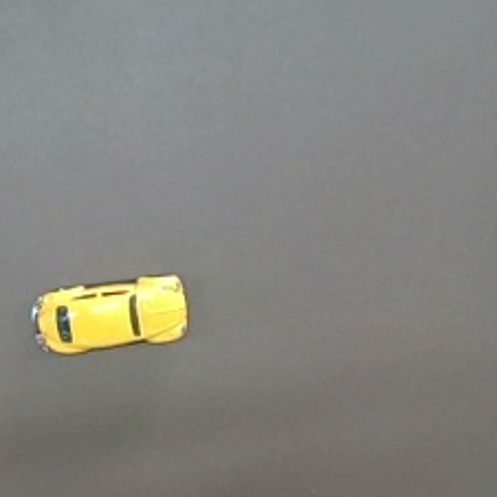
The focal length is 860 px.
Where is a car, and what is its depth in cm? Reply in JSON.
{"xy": [111, 315], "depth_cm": 59.6}
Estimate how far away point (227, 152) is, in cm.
61.3
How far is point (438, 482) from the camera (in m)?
0.663
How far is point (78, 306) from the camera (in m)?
0.597
